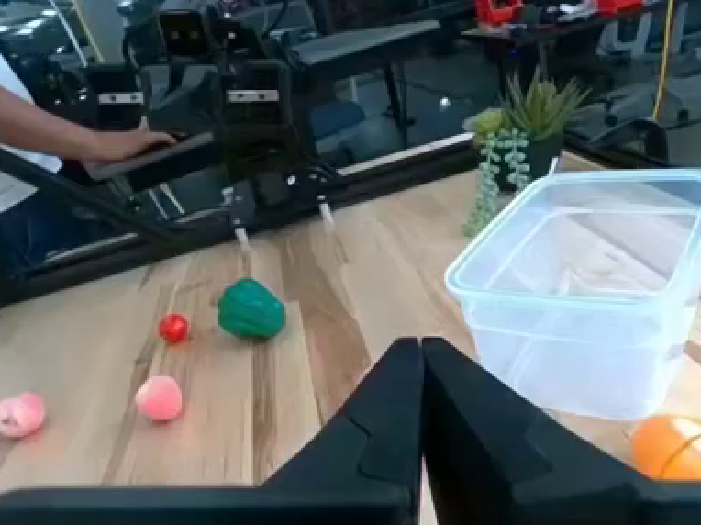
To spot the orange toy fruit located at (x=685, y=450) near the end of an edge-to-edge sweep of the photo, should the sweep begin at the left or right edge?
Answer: Left
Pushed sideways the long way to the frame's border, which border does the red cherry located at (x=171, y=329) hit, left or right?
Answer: Right
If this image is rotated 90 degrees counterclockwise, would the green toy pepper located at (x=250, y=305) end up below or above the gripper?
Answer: Below
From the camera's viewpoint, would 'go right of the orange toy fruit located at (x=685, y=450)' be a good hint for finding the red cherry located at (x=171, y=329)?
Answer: No
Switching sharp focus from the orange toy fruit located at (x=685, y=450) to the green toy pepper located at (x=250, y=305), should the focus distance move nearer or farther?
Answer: Farther
